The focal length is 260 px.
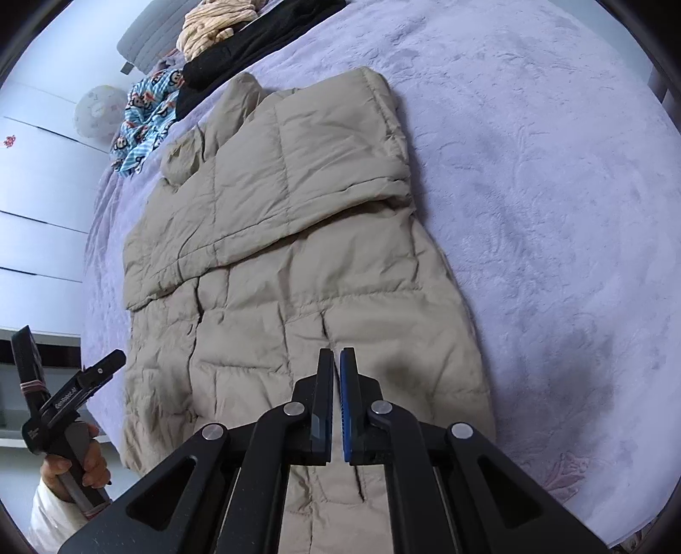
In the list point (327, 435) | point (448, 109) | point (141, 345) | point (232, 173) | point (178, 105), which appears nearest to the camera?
point (327, 435)

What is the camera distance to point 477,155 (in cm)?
17.5

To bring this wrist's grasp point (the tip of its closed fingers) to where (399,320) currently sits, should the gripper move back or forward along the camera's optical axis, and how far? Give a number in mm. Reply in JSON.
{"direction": "forward", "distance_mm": 33}

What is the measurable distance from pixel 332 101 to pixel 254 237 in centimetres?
14.8

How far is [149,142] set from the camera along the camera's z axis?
1.769 feet

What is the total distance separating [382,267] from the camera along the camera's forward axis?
174 mm

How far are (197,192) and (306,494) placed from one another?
342 mm

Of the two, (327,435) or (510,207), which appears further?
(510,207)

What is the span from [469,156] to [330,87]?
5.80 inches

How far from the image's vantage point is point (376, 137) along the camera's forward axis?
18.7 centimetres

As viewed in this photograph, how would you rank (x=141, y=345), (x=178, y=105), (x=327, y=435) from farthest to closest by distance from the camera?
1. (x=178, y=105)
2. (x=141, y=345)
3. (x=327, y=435)

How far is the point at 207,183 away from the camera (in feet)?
0.892

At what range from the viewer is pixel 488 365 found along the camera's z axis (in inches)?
6.08

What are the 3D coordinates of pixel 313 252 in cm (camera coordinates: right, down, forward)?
(-1.5, -2.8, 19.7)

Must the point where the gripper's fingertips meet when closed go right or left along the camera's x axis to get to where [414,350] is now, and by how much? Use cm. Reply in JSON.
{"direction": "right", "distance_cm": 4.9}

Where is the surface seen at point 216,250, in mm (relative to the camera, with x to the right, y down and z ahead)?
(-122, -41, 252)

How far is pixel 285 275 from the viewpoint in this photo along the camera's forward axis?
0.691 ft

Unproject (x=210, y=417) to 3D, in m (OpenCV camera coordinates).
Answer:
(-0.122, 0.127, 0.218)

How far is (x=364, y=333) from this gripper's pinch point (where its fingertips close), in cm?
4.9

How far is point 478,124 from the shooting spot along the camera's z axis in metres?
0.175

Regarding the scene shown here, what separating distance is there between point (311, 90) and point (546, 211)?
243 mm

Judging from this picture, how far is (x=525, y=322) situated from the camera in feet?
0.482

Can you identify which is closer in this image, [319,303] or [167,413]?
[319,303]

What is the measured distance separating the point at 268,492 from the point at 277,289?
17.9 centimetres

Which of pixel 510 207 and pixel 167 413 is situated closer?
pixel 510 207

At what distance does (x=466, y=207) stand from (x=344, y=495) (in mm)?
234

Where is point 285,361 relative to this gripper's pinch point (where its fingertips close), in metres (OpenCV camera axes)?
(-0.038, 0.019, 0.068)
